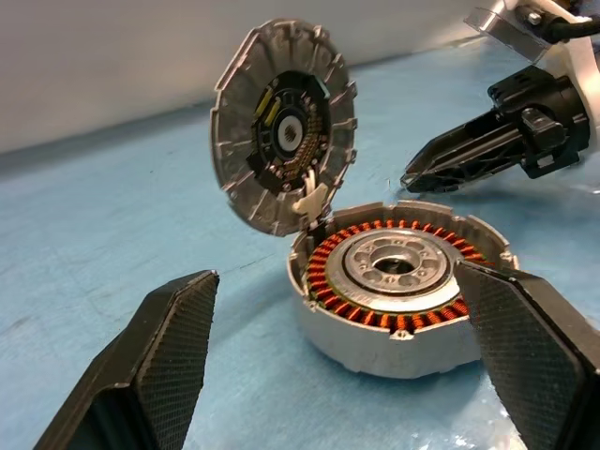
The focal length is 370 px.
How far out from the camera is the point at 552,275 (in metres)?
0.183

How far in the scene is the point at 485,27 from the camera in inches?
8.30

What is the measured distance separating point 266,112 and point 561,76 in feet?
0.590

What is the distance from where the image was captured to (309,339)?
150 mm

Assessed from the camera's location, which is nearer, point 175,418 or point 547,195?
point 175,418

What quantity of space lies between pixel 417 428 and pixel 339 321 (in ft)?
0.153

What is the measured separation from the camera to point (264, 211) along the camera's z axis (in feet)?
0.513

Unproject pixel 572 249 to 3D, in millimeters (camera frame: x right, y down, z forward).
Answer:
(146, 10, 197)

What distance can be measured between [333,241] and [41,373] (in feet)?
0.478

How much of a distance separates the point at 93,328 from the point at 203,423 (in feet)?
0.279

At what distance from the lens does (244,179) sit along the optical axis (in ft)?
0.464

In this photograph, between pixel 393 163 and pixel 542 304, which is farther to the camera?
pixel 393 163

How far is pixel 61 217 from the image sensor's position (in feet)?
0.939

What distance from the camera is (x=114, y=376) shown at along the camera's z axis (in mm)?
61

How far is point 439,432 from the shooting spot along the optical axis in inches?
4.95

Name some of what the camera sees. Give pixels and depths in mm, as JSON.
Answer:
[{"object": "housing", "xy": [395, 282], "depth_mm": 148}]

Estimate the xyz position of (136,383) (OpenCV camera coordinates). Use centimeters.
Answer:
(-2.7, 2.6, 6.1)

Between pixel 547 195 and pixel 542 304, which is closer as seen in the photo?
pixel 542 304
